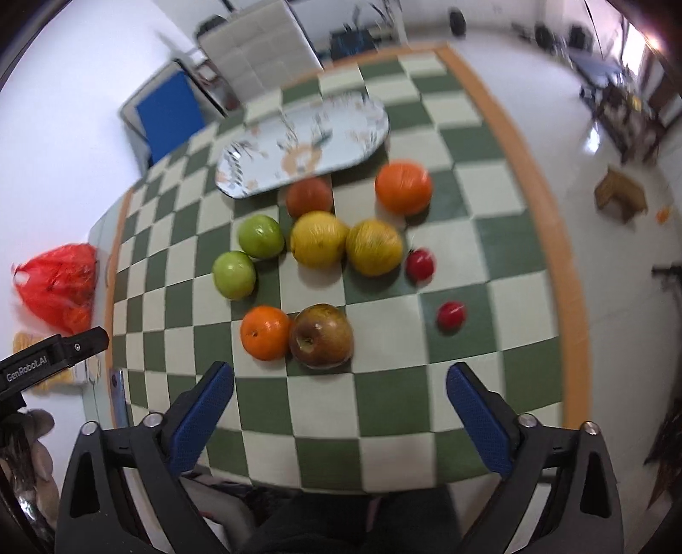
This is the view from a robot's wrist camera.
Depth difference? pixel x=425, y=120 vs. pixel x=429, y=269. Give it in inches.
Looks like 1.9 in.
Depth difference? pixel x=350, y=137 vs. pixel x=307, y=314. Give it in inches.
Looks like 2.8 in.
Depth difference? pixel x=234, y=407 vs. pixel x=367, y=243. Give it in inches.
Looks like 2.4 in.
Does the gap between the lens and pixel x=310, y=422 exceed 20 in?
no
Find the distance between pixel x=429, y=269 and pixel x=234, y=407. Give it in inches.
Close to 11.5 in.
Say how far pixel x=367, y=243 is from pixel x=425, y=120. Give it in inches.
Close to 8.9 in.
